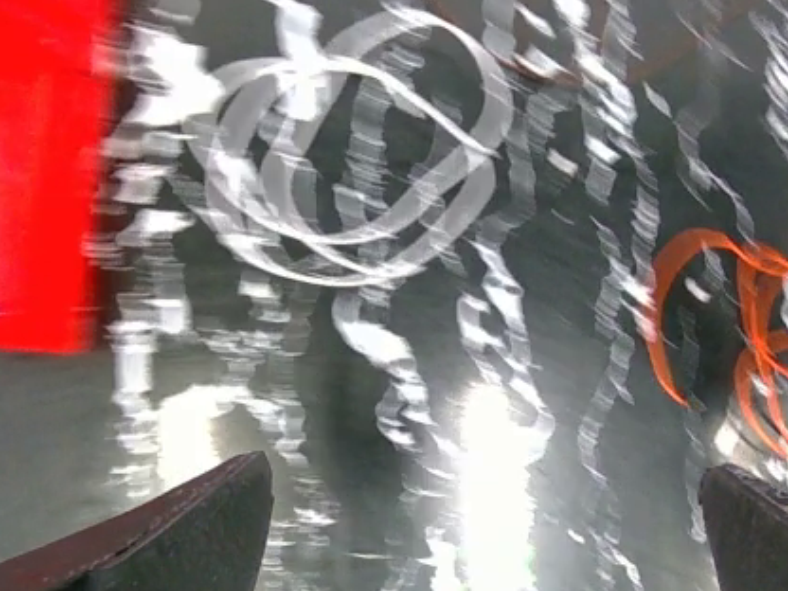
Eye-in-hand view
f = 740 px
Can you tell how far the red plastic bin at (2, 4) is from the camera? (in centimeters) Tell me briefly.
Somewhere near 24.4 centimetres.
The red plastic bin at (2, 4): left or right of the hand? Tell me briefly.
That's left.
